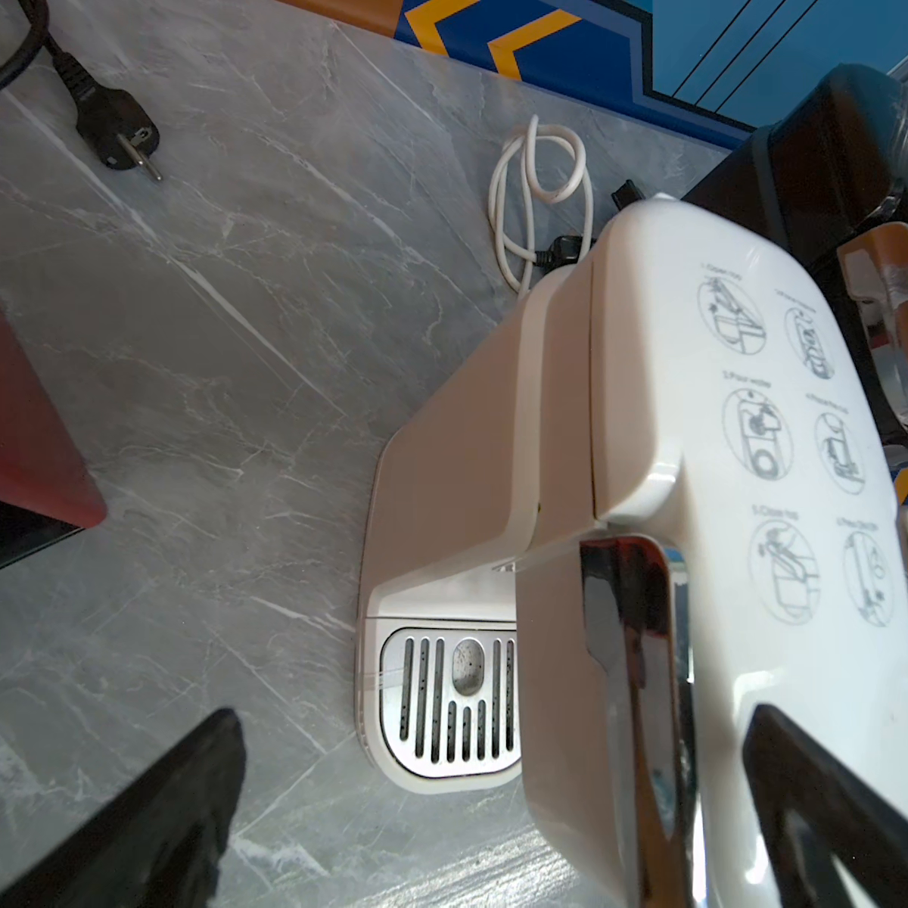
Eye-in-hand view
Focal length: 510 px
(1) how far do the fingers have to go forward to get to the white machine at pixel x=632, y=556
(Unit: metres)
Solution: 0.026 metres.
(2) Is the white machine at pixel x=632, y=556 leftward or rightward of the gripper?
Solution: Right.
